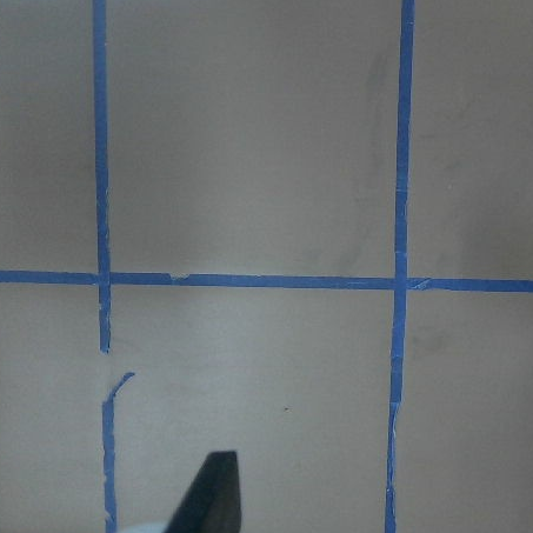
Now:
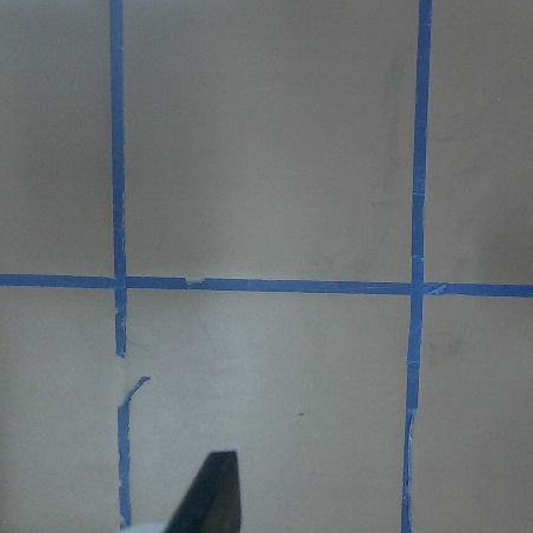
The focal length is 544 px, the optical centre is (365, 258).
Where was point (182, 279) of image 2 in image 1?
[167, 275]
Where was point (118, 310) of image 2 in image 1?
[102, 306]
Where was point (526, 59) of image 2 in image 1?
[507, 57]
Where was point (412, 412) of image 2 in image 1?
[396, 405]
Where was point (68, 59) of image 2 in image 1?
[51, 55]
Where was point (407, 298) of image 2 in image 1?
[390, 293]
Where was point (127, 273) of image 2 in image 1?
[111, 269]
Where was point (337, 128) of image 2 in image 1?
[320, 125]
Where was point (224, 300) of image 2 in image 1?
[208, 296]
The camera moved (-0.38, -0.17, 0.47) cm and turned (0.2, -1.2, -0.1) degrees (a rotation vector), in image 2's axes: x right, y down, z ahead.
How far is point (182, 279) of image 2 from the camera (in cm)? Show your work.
Same point in image 1: (167, 275)
Lens distortion: small
Corrected for the turn = (167, 275) rotated by (-0.2, 1.2, 0.1) degrees = (180, 276)
Shift in y = 276 - 279 = -3 px, too small to triangulate
Depth ≈ 44.8 cm
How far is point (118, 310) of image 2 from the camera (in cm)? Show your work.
Same point in image 1: (102, 306)
Lens distortion: small
Corrected for the turn = (102, 306) rotated by (-0.2, 1.2, 0.1) degrees = (116, 307)
Shift in y = 307 - 310 = -3 px, too small to triangulate
Depth ≈ 45.2 cm
